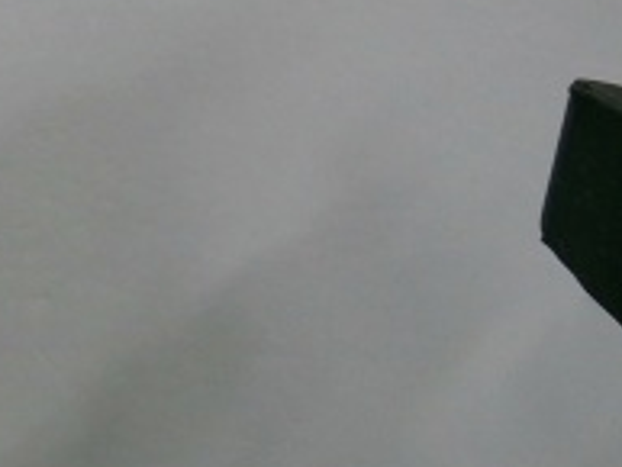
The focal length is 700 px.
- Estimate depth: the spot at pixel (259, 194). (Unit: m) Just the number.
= 0.161
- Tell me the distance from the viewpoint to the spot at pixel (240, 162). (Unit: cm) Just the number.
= 16.4
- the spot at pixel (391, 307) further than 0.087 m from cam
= Yes.
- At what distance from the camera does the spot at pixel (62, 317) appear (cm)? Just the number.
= 14.3
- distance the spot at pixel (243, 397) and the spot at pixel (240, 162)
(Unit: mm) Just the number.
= 55
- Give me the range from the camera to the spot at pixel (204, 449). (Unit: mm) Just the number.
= 136
